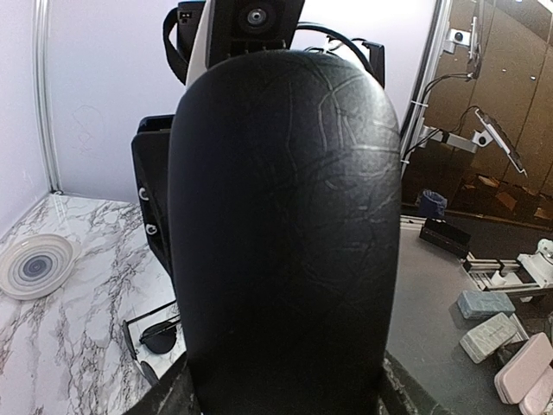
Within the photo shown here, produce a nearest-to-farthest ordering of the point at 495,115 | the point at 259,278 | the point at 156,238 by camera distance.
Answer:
the point at 259,278
the point at 156,238
the point at 495,115

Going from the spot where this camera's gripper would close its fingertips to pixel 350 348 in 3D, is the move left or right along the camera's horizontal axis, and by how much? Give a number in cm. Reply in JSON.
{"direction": "right", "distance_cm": 1.7}

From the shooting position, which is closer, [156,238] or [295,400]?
[295,400]

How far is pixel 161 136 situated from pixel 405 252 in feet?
2.411

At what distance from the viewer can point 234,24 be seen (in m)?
0.098

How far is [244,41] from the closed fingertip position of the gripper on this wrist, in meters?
0.126

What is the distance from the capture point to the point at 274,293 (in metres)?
0.066

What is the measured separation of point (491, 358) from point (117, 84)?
1.065 metres

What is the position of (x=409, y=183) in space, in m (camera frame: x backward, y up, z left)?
(-2.839, 0.309, -1.333)

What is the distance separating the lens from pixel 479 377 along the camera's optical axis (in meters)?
0.407

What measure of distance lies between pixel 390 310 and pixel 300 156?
0.047m

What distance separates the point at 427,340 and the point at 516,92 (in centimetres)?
319.5

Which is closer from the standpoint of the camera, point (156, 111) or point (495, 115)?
point (156, 111)

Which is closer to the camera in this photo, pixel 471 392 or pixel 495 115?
pixel 471 392

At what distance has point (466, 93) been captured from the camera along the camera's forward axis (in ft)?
7.517

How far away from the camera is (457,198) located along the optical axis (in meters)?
2.967

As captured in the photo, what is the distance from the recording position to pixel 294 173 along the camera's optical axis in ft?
0.206

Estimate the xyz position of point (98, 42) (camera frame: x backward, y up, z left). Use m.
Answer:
(-0.554, 0.432, 0.464)

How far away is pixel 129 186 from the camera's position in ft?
2.516

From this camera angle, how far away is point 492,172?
110.73 inches

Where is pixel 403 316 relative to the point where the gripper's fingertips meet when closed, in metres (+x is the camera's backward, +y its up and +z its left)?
(-0.443, -0.155, -0.245)

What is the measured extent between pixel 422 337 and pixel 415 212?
248.8 centimetres

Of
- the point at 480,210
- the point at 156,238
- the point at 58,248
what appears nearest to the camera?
the point at 156,238

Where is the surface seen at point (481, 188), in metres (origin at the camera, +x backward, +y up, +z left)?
(-2.920, 0.292, -2.379)

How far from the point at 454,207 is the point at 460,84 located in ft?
4.681

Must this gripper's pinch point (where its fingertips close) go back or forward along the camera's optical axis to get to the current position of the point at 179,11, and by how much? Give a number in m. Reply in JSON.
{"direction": "forward", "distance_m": 0.067}

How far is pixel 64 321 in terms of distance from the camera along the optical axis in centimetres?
38.1
